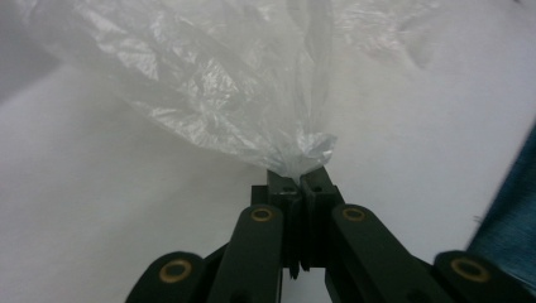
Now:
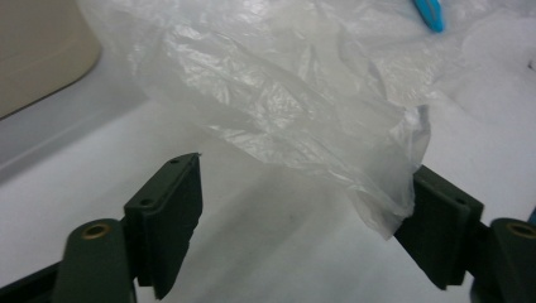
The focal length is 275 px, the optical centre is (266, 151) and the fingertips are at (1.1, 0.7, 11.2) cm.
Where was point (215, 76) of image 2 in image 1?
[141, 43]
